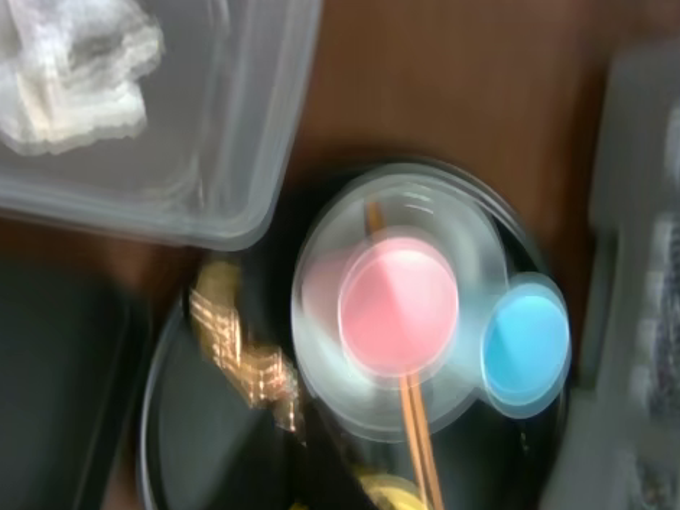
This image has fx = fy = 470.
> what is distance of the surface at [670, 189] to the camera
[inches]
Roughly 16.2 in
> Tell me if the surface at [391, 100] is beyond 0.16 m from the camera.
Yes
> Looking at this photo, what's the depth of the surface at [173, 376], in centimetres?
Roughly 29.2 cm
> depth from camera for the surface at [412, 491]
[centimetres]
Roughly 34.3 cm
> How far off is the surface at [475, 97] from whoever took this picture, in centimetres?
Roughly 40.1 cm
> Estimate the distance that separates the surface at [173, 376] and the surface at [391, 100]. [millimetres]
Roughly 254 mm
